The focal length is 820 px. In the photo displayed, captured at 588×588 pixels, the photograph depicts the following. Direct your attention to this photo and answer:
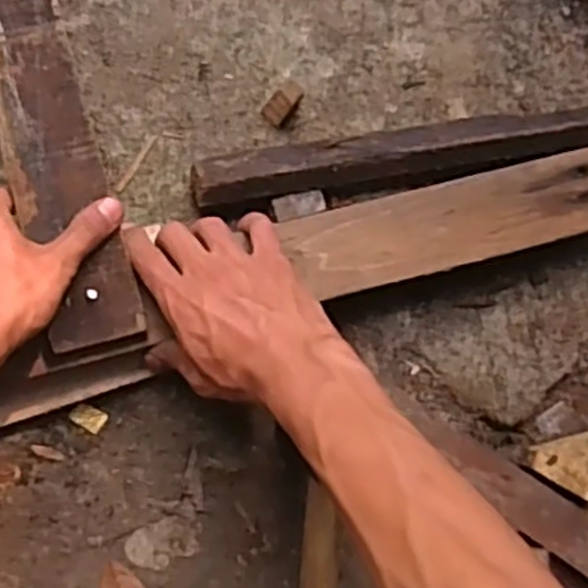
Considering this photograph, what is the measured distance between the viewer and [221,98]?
1.983 feet

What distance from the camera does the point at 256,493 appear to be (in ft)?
1.949

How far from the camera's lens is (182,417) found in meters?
0.578

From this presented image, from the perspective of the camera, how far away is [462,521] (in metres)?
0.356

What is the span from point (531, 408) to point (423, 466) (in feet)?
0.947

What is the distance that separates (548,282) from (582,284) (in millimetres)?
26

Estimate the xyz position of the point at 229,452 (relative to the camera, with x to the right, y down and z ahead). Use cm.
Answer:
(-4.8, 11.2, 58.7)

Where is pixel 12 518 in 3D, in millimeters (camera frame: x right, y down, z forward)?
(-198, 156, 559)

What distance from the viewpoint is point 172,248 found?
0.504 m

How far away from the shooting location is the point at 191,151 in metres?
0.596

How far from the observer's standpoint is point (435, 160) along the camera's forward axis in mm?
607

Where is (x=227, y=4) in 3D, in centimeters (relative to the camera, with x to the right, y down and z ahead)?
(-5.3, -22.0, 60.8)

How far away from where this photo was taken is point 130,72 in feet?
1.937

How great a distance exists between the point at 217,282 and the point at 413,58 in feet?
0.877

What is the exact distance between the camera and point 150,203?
58.6 centimetres
